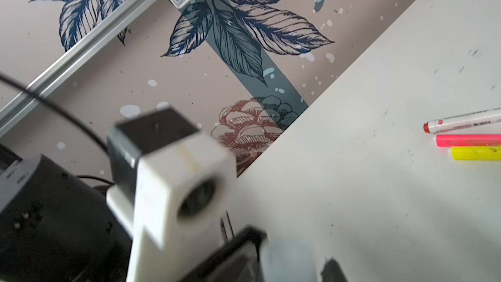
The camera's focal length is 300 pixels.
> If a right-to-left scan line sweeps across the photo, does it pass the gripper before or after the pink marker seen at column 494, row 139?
after
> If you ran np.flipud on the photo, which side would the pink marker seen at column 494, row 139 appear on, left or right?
right
